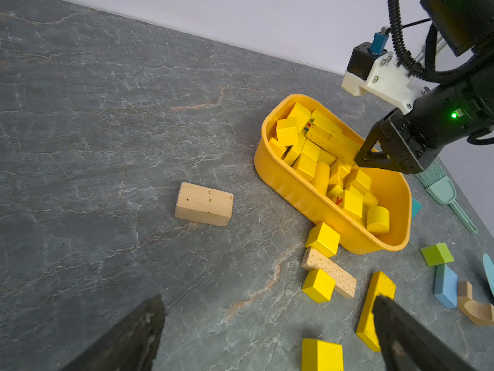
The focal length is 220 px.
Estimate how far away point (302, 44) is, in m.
0.527
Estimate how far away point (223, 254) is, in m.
0.249
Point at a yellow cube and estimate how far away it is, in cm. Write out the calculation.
Location: (321, 359)
Edges: (302, 360), (343, 361)
Span in pixels = √((343 − 302)² + (361 − 360)²) = 41 px
Physical span ≈ 4.1 cm
Distance = focal length × physical span ÷ span in pixels = 220 × 4.1 ÷ 41 = 22.0 cm
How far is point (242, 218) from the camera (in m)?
0.280
